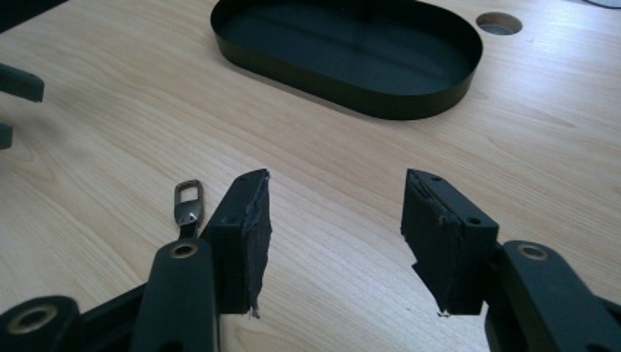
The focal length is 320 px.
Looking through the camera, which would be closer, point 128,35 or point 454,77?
point 454,77

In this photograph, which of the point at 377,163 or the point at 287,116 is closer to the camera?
the point at 377,163

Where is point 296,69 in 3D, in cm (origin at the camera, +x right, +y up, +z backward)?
(-1.3, 10.0, -30.0)

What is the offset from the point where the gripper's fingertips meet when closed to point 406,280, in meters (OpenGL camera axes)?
(0.054, -0.062, -0.094)

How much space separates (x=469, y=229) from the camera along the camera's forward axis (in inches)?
2.73

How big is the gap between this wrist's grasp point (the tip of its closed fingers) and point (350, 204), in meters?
0.132

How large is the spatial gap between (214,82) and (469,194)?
10.44 inches

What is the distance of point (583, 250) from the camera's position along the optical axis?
211 millimetres

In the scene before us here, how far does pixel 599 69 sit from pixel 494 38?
0.101 meters

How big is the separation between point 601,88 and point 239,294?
1.244 feet

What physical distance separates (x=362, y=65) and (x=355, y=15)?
0.097 metres

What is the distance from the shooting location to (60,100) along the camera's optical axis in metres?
0.335

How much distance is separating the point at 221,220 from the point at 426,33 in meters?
0.362

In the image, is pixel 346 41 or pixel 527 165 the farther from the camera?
pixel 346 41

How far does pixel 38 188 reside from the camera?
26.9 cm

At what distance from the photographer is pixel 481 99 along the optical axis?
11.70 inches

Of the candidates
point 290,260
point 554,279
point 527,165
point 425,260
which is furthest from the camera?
point 527,165

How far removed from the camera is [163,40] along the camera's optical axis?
39.0cm

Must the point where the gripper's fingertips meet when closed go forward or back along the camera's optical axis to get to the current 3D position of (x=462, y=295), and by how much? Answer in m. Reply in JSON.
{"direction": "back", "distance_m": 0.038}

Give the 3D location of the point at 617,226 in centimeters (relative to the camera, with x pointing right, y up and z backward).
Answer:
(21.2, -3.5, -21.9)

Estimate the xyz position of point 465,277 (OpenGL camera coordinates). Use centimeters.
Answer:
(3.6, -2.4, -7.3)

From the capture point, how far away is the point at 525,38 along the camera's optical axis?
0.346 metres

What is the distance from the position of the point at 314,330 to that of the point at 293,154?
0.138 meters

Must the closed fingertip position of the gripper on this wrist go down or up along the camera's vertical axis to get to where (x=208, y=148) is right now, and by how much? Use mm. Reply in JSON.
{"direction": "up", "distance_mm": 30}

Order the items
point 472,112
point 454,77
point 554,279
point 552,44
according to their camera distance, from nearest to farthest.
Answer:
point 554,279
point 472,112
point 454,77
point 552,44

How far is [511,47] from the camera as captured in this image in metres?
0.339

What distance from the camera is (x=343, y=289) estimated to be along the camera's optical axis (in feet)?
0.675
